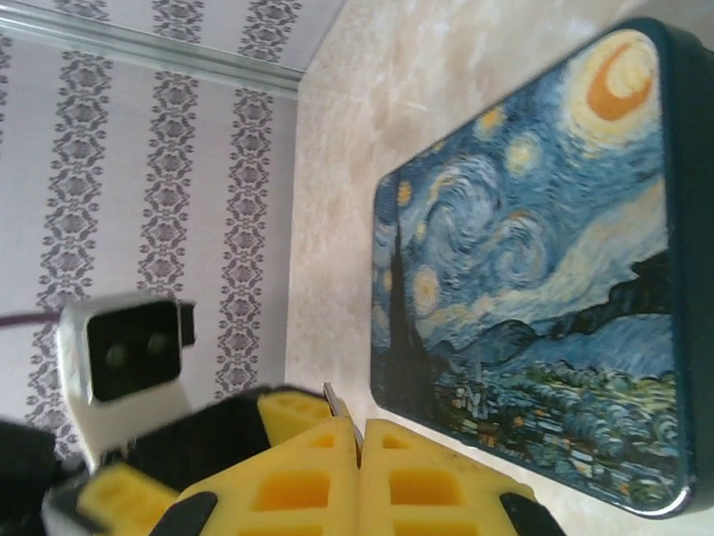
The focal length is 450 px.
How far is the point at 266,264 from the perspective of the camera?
80.7cm

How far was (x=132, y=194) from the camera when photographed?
2.403 ft

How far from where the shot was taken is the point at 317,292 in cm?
60.3

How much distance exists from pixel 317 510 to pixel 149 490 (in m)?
0.120

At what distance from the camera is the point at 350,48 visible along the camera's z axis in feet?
1.808

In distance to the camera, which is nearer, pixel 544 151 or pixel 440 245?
pixel 544 151

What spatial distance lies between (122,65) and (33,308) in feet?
1.358

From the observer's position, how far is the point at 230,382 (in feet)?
2.513

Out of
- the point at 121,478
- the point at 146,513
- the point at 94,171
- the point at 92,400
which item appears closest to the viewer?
the point at 146,513

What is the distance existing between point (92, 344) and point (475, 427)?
0.154 metres

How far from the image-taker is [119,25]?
712mm

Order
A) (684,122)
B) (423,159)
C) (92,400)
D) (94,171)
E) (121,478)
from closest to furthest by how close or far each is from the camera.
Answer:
(684,122)
(121,478)
(92,400)
(423,159)
(94,171)

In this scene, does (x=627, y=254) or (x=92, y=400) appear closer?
(x=627, y=254)

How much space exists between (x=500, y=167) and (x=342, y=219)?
0.376m

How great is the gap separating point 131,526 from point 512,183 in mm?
165

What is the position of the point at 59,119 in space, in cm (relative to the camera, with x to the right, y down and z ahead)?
(-46.5, -23.3, 69.9)

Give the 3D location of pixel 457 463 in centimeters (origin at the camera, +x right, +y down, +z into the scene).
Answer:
(1.6, 3.1, 7.1)

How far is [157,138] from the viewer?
754 millimetres

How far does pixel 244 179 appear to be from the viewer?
0.806m

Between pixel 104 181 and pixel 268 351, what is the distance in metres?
0.387

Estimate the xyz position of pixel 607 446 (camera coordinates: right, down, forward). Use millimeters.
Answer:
(66, 47, 116)

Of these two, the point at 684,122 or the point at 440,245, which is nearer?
the point at 684,122

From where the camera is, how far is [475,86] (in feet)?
1.012
